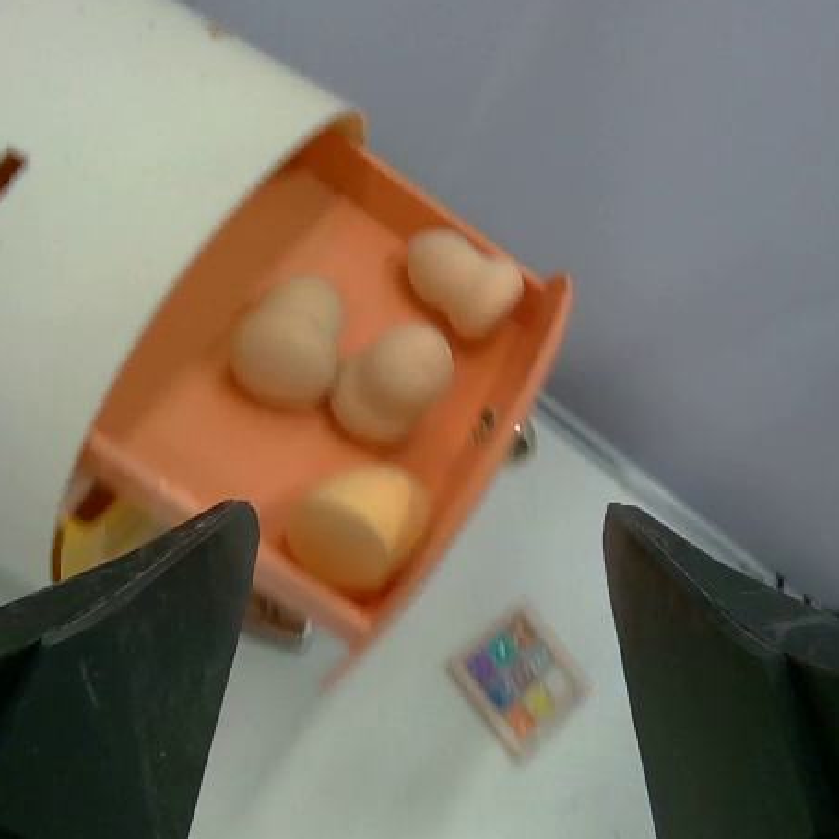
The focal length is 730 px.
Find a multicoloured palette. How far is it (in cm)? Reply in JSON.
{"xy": [517, 675], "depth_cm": 45.3}
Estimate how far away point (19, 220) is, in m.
0.20
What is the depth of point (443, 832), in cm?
39.3
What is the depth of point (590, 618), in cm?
50.0
